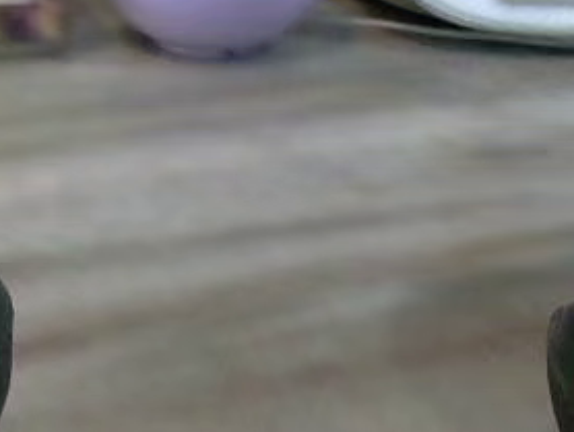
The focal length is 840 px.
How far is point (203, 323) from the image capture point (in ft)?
0.847

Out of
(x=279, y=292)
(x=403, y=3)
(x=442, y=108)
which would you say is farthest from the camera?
(x=403, y=3)

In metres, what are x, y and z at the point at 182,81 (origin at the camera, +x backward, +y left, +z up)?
(-0.444, 0.055, 0.070)

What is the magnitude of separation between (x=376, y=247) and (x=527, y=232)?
0.062m

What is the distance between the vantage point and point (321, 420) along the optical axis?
22.3 centimetres

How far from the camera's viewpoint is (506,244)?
0.317 metres

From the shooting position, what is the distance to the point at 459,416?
0.753ft

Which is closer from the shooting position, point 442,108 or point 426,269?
point 426,269

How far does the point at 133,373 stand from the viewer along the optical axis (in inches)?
9.21

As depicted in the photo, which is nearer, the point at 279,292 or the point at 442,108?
the point at 279,292

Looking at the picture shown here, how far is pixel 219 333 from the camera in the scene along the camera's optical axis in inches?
9.98

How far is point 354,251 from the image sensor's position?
0.305 metres

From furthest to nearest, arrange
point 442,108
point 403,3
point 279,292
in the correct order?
point 403,3 → point 442,108 → point 279,292

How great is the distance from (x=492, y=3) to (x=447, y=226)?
0.234m

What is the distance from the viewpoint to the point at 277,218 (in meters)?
0.322

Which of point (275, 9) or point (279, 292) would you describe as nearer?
point (279, 292)

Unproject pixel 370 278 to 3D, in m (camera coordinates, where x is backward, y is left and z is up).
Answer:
(-0.290, -0.028, -0.021)

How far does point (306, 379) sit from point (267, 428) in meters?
0.023

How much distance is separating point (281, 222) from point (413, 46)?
239mm

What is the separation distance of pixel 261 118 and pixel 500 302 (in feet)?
0.558

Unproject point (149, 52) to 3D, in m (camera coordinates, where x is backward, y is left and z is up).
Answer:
(-0.479, 0.078, 0.092)

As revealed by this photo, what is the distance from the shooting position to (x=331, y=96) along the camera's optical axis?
1.444 feet

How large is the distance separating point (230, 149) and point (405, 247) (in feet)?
0.338
